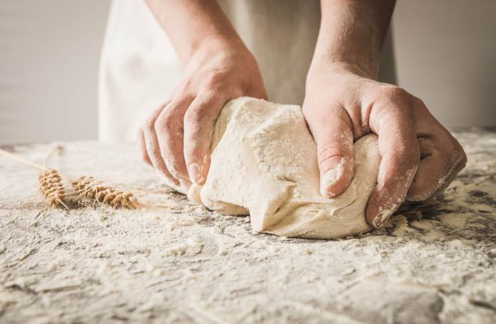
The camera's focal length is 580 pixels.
In this image, the depth of the raw bread dough at pixel (282,174) is roughly 0.58 meters.
The estimated depth of the spot at pixel (440,252) from the camera is 0.51 meters.
From the viewpoint of this photo, the wheat stalk at pixel (102,193) is 0.66 meters away.
The spot at pixel (238,174) sits 0.60 meters from the camera.
The estimated depth of the spot at pixel (391,202) from the camera is 0.55 meters.
